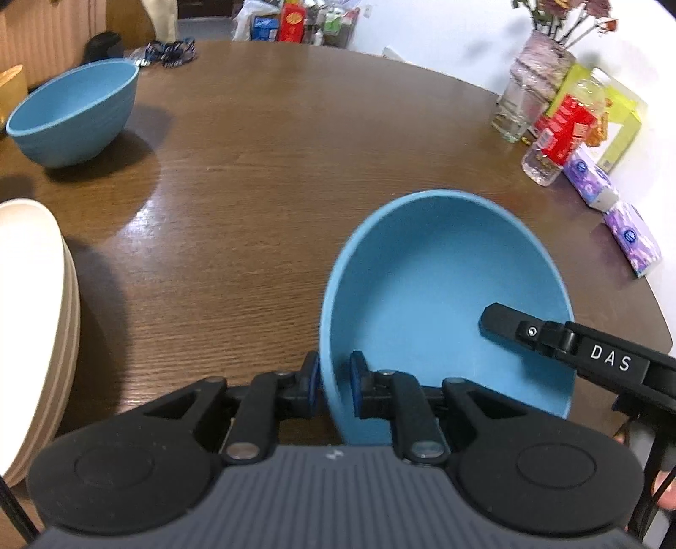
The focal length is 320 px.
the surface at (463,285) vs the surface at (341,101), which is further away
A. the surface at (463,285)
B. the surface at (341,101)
B.
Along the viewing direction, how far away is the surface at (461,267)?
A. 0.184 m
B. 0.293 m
A.
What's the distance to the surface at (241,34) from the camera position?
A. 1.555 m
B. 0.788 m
A.
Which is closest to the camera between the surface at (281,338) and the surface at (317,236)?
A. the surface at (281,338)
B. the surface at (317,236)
A.
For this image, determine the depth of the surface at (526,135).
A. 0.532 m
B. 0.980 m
A.
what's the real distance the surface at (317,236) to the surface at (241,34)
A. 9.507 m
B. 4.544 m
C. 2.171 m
C.
